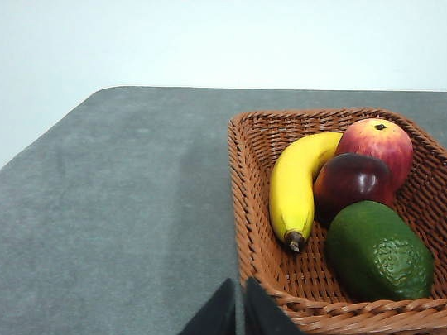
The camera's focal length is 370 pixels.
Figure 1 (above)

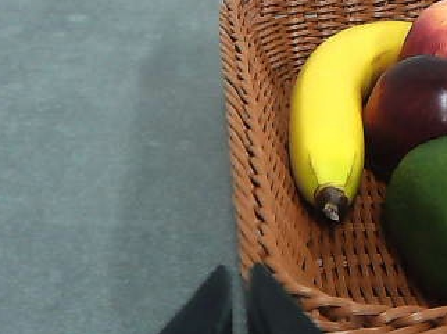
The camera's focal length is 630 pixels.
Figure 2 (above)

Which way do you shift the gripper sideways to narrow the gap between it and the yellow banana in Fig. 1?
right
